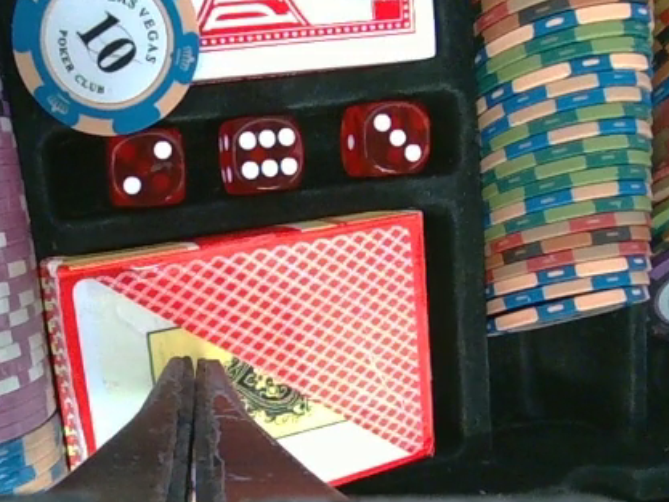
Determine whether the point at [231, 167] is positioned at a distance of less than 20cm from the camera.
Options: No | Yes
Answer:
Yes
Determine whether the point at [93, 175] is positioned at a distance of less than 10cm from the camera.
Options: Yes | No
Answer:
No
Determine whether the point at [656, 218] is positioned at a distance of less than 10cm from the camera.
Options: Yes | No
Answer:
No
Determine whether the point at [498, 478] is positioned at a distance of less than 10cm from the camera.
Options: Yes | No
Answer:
No
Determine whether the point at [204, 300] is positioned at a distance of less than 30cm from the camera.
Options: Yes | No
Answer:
Yes
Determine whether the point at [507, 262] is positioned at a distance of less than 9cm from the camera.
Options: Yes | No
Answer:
No
